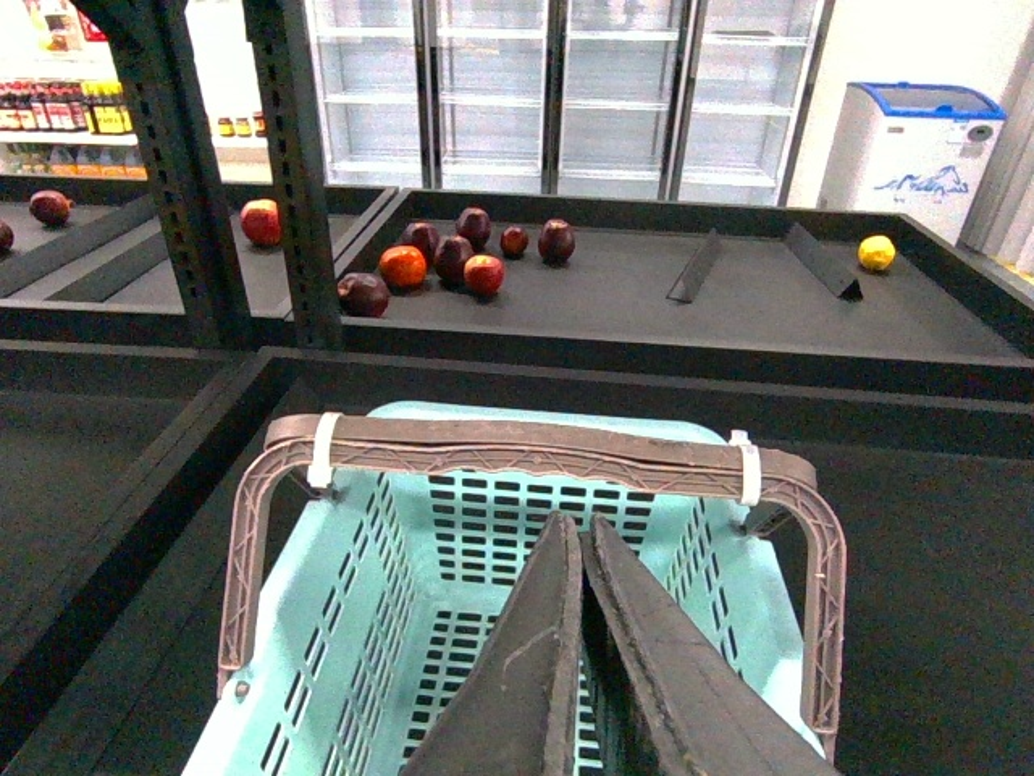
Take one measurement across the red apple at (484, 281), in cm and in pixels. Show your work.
Actual size ≈ 7.8 cm
Edge pixels: (484, 254), (484, 296)
Apparent size = 296 - 254 = 42 px
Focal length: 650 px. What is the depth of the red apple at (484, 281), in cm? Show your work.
Depth = focal length × actual size / apparent size = 650 × 7.8 / 42 = 120.7 cm
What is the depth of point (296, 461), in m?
0.31
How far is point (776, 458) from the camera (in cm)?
29.9
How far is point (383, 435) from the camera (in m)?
0.31
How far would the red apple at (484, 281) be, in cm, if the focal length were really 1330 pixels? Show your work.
Depth = focal length × actual size / apparent size = 1330 × 7.8 / 42 = 247.0 cm
